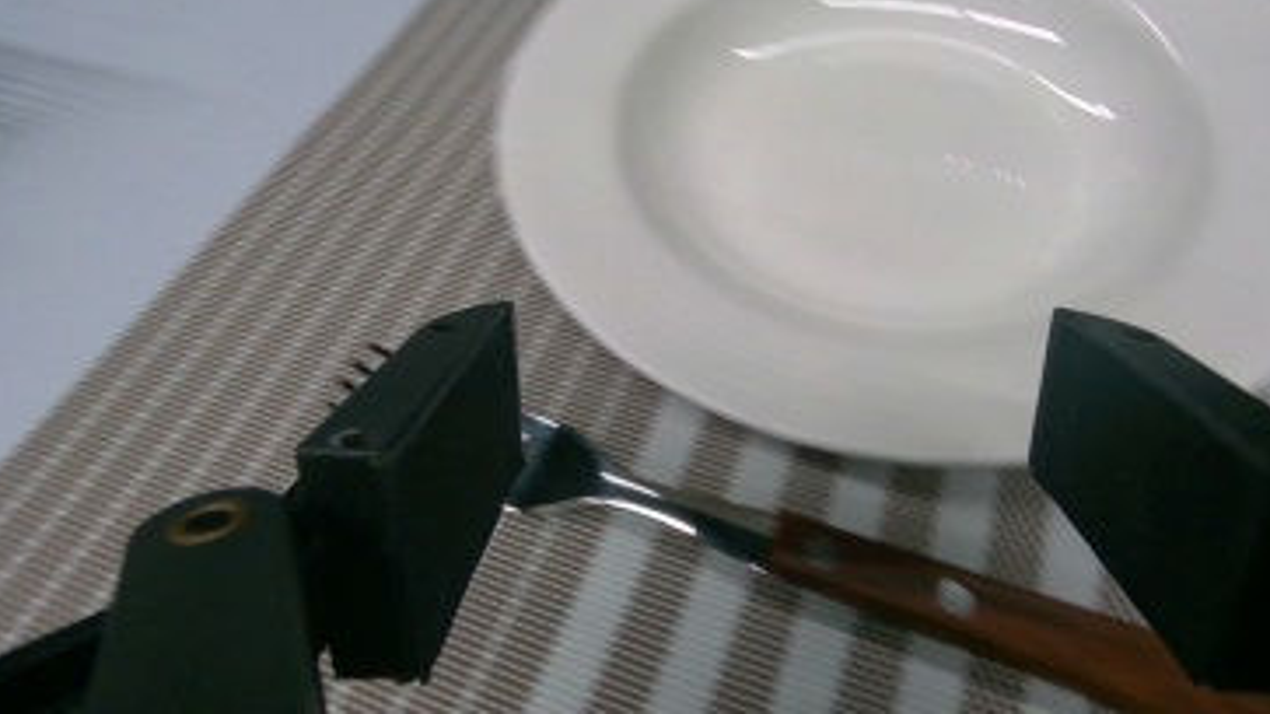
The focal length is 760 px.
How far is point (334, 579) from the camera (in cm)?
6.5
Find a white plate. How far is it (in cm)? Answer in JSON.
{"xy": [911, 110], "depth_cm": 23.1}
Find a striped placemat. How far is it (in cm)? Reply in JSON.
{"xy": [614, 621], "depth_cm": 15.9}
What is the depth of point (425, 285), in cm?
21.2
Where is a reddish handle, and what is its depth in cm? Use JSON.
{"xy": [1096, 652], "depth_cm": 14.1}
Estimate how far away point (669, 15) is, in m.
0.23
